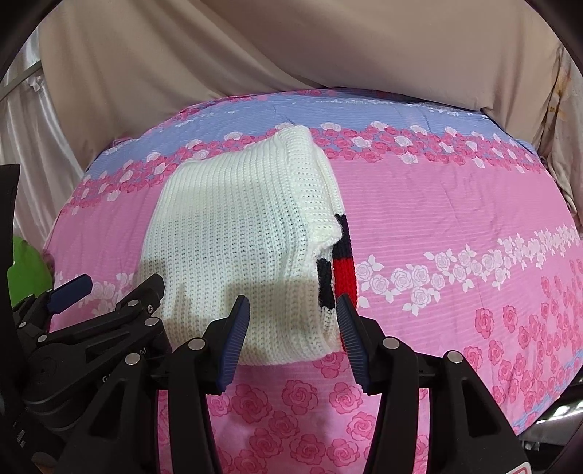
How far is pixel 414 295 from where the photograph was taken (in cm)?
22.7

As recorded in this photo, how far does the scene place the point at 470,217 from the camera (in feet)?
0.909

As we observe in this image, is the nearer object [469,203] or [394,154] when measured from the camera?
[469,203]

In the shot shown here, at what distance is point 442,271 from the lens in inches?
9.38

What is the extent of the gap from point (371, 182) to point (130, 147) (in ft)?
2.147

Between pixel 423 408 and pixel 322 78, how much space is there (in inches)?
27.54

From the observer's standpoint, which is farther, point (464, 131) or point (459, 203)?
point (464, 131)

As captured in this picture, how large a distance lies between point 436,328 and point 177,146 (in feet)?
1.914

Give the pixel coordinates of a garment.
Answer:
(243, 243)

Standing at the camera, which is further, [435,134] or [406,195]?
[435,134]

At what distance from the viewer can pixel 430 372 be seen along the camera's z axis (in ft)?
0.215

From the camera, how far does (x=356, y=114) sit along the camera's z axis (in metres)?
0.436

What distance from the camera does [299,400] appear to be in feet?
0.616

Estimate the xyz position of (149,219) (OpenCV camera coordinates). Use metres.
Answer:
(-0.243, -0.042, 0.324)

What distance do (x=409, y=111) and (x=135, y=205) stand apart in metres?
0.647

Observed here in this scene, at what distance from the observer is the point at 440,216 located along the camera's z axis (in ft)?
0.925

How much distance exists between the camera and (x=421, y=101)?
472 mm

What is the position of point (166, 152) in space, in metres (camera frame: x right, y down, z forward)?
(-0.293, -0.212, 0.429)
